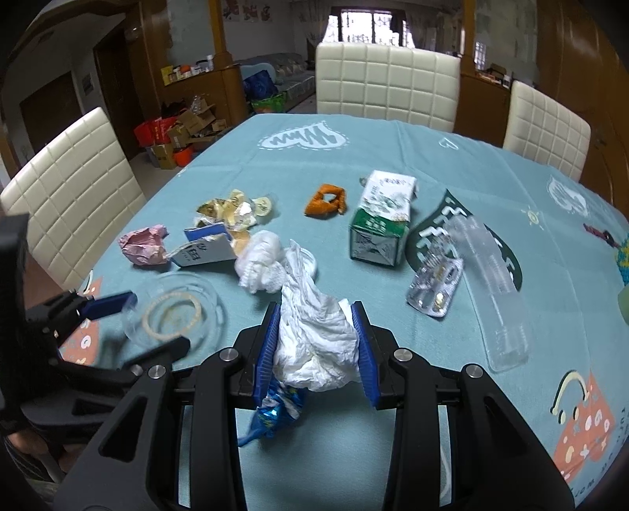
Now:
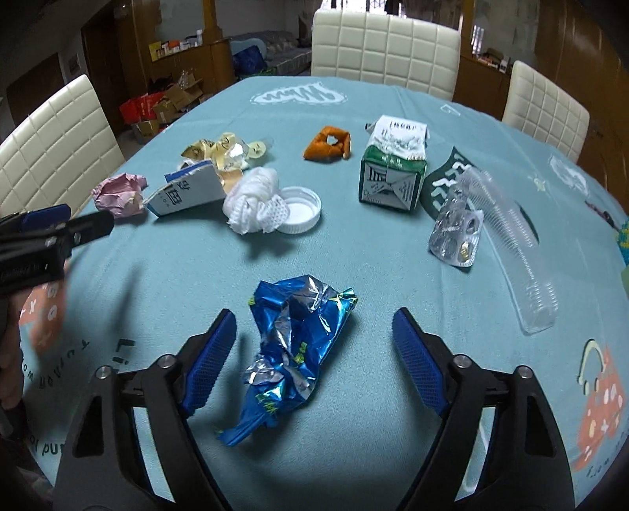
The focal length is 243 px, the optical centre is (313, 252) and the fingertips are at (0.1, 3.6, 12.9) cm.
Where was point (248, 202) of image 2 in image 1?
[254, 268]
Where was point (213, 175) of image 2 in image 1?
[225, 241]
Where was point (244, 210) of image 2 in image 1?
[252, 275]
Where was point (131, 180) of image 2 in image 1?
[154, 234]
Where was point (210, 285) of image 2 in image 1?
[226, 331]
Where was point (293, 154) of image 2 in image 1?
[295, 209]
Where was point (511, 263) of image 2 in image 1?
[485, 309]
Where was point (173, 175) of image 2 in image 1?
[191, 232]
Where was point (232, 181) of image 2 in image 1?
[242, 241]
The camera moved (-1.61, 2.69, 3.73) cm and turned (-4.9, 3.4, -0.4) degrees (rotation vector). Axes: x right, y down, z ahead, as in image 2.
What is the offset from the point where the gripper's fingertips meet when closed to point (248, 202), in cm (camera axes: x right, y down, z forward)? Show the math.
In image 1: (254, 268)
Lens distortion: small
With the camera's turn undone = (254, 268) rotated by (4.9, -3.4, 0.4) degrees = (239, 247)
Disparity in y = 247 - 202 = 45 px
Pixels from centre = 247 - 252 = -5 px
Depth = (focal length * move down - pixels from centre * move ahead) / disparity = (243 * 2.69 - (-5) * 3.73) / 45 = (653.67 - (-18.65)) / 45 = 672.32 / 45 = 14.9 cm
Right of the camera ~ -4.2 cm
Down from the camera ~ -3.2 cm
Offset = (right, down, depth) - fingertips = (-4.2, -3.2, 14.9) - (0.1, 3.6, 12.9) = (-4.3, -6.8, 2.0) cm
Would closing now pinch that exact spot? no
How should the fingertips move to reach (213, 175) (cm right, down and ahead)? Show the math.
In image 1: (225, 241)
Lens distortion: too large to triangulate
Estimated depth ~ 15.0 cm
Right of the camera ~ -6.8 cm
Down from the camera ~ -5.2 cm
Offset = (right, down, depth) - fingertips = (-6.8, -5.2, 15.0) - (0.1, 3.6, 12.9) = (-6.9, -8.8, 2.1) cm
Would closing now pinch that exact spot? no
